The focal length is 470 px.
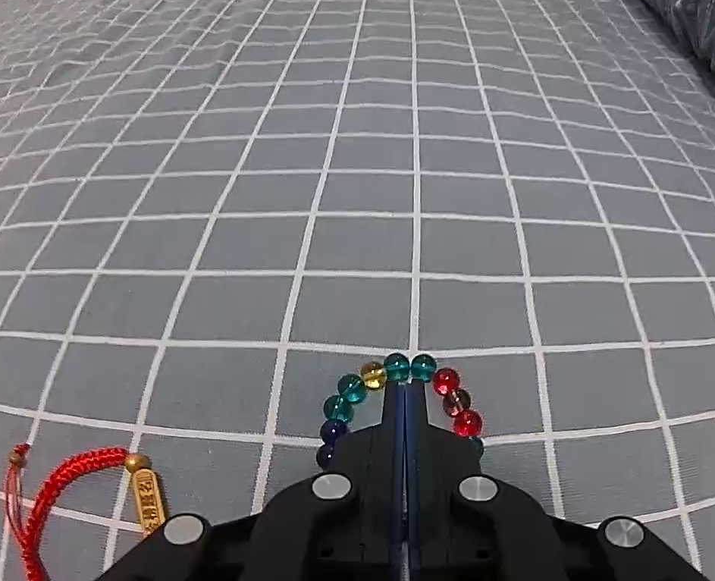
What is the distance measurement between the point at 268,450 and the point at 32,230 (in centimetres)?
19.2

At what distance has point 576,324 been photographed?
0.179 meters

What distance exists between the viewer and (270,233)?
0.705 feet

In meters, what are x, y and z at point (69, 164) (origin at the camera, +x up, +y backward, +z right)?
(0.081, -0.258, -0.193)

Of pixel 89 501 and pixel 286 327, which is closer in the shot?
pixel 89 501

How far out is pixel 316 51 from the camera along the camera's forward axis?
1.142 feet

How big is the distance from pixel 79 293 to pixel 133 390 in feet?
0.209

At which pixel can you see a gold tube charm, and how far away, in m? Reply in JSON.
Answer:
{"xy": [149, 500], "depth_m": 0.133}

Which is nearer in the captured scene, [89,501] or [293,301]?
[89,501]

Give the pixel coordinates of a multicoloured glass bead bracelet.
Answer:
[355,390]

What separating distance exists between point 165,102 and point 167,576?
1.077ft

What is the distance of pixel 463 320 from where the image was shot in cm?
18.3

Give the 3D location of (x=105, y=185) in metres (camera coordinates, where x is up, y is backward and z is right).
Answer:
(0.060, -0.242, -0.150)

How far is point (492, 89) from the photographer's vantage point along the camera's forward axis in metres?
0.309

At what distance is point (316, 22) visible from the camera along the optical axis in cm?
38.9

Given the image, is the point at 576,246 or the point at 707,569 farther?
the point at 576,246

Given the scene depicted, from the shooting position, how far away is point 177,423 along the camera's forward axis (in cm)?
15.5

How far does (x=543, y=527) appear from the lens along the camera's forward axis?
0.059m

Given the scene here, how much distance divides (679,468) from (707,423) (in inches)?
1.02
